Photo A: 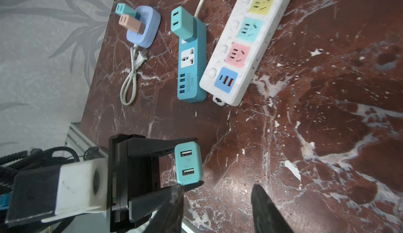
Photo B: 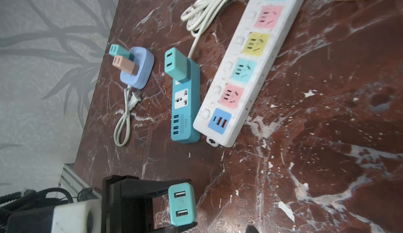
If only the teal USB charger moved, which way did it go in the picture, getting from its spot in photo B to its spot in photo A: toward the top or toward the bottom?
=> toward the top
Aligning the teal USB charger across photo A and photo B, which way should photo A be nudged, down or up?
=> down
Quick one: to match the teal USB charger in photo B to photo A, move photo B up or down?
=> up
